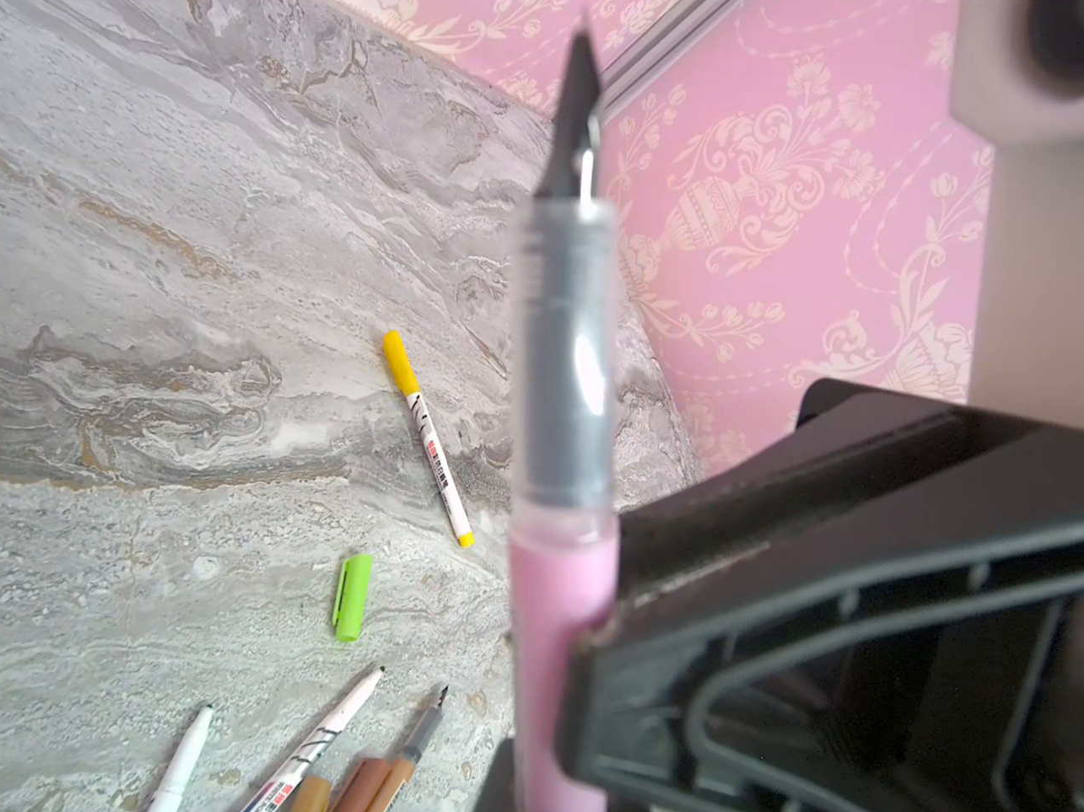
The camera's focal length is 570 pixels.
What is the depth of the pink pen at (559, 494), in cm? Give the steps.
Physical span ≈ 1.0 cm
Opposite edges: (513, 494), (612, 494)
Apparent span = 612 - 513 = 99 px
Depth = focal length × physical span / apparent span = 570 × 1.0 / 99 = 5.8 cm
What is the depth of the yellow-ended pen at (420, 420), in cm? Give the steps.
Physical span ≈ 14.1 cm
Opposite edges: (388, 333), (468, 545)
Apparent span = √((468 - 388)² + (545 - 333)²) = 227 px
Depth = focal length × physical span / apparent span = 570 × 14.1 / 227 = 35.4 cm
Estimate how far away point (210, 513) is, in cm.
26.6
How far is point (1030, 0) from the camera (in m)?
0.08
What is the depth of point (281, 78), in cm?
40.3
